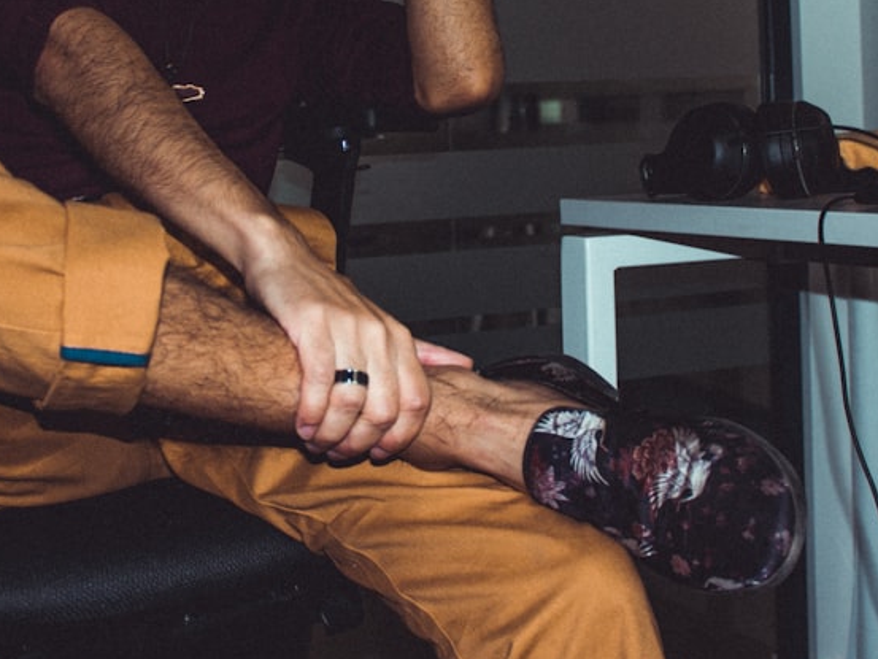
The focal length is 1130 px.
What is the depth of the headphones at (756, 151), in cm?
120.9
